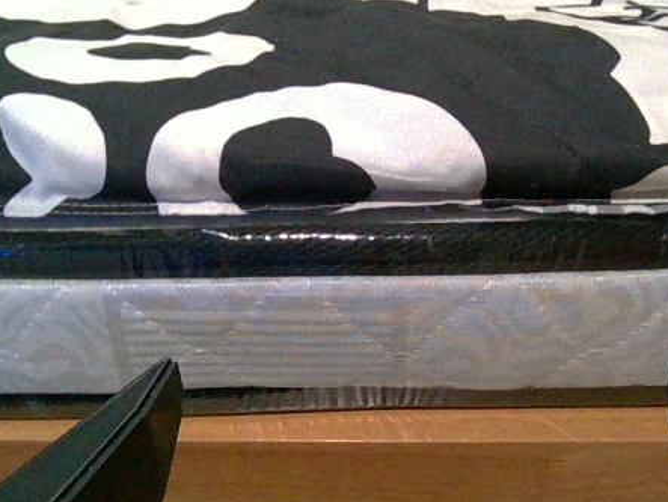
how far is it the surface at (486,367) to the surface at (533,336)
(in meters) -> 0.022 m
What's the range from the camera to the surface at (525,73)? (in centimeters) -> 24.4 cm
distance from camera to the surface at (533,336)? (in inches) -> 8.7 in
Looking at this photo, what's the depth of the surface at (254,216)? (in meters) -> 0.209 m
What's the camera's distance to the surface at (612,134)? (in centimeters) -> 21.0 cm
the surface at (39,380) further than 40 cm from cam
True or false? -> false
